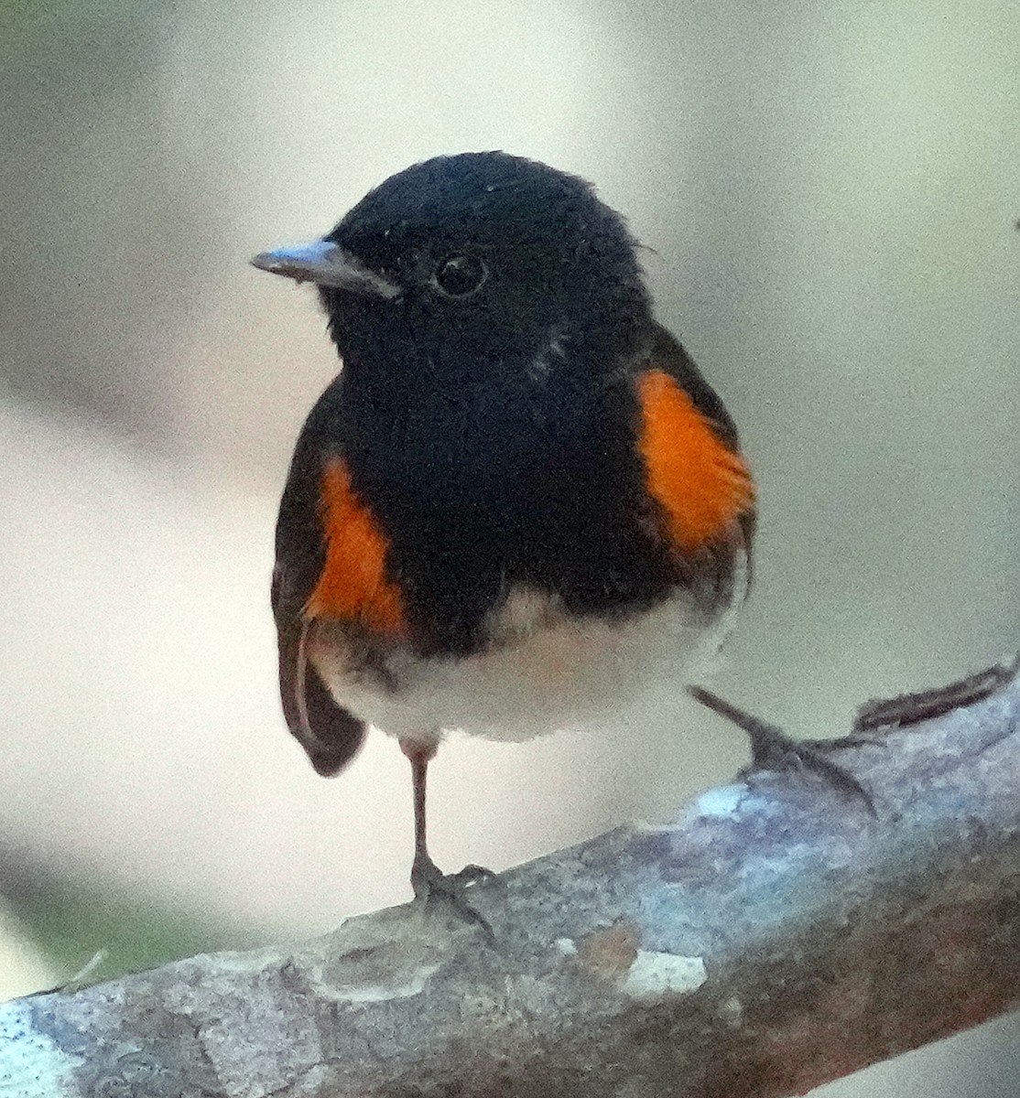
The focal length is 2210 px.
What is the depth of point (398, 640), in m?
0.24
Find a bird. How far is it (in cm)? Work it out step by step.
Location: (494, 474)
Edge pixels: (467, 913), (511, 156)
Span in pixels = √((511 - 467)² + (913 - 156)²) = 758 px
Actual span ≈ 8.0 cm
Depth = focal length · actual span / span in pixels = 2210 · 8.0 / 758 = 23.3 cm
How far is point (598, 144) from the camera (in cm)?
33.7
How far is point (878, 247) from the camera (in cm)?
34.0
